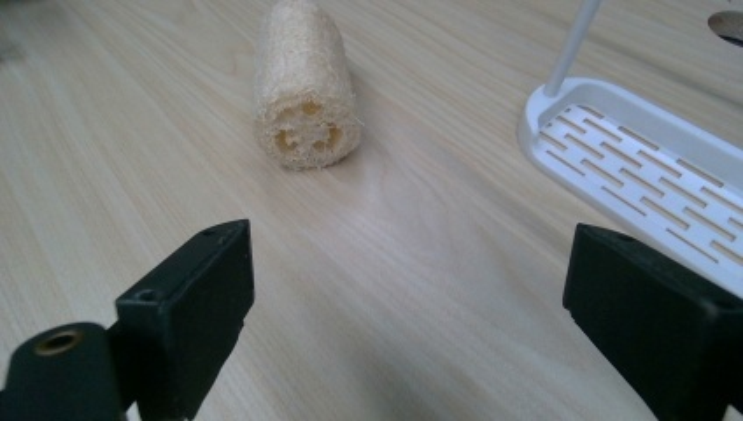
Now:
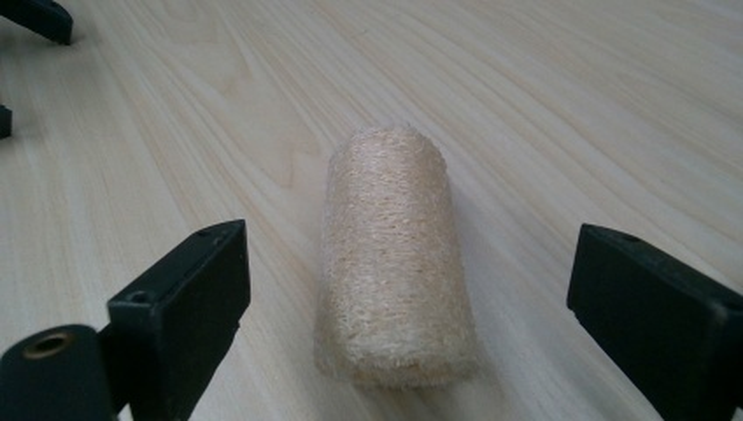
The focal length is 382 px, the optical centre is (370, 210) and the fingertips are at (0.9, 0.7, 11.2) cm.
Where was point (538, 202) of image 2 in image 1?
[414, 69]
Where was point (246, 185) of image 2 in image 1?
[199, 75]
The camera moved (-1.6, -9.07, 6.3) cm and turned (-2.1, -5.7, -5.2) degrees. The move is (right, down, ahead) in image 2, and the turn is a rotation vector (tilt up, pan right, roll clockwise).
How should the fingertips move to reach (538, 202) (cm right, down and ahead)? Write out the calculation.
Same point in image 1: (414, 69)
Lens distortion: small
Corrected for the turn = (414, 69) rotated by (2.1, 5.7, 5.2) degrees = (468, 57)
Disparity in y = 57 - 202 = -145 px
Pixels from centre = 57 - 210 = -153 px
Depth = (focal length * move down - pixels from centre * move ahead) / disparity = (382 * (-9.07) - (-153) * 6.3) / (-145) = (-3464.74 - (-963.9)) / (-145) = -2500.84 / (-145) = 17.2 cm
Right of the camera = (x - centre x) * depth / focal length = (538 - 370) * 17.2 / 382 = 7.6 cm
Down from the camera = (y - centre y) * depth / focal length = (202 - 210) * 17.2 / 382 = -0.4 cm
Offset = (right, down, depth) - fingertips = (7.6, -0.4, 17.2) - (0.9, 0.7, 11.2) = (6.7, -1.1, 6.0) cm
Between the fingers? no
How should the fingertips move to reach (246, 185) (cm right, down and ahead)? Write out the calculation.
Same point in image 1: (199, 75)
Lens distortion: small
Corrected for the turn = (199, 75) rotated by (2.1, 5.7, 5.2) degrees = (254, 51)
Disparity in y = 51 - 185 = -134 px
Pixels from centre = 51 - 210 = -159 px
Depth = (focal length * move down - pixels from centre * move ahead) / disparity = (382 * (-9.07) - (-159) * 6.3) / (-134) = (-3464.74 - (-1001.7)) / (-134) = -2463.04 / (-134) = 18.4 cm
Right of the camera = (x - centre x) * depth / focal length = (246 - 370) * 18.4 / 382 = -6.0 cm
Down from the camera = (y - centre y) * depth / focal length = (185 - 210) * 18.4 / 382 = -1.2 cm
Offset = (right, down, depth) - fingertips = (-6.0, -1.2, 18.4) - (0.9, 0.7, 11.2) = (-6.9, -1.9, 7.2) cm
Between the fingers? no
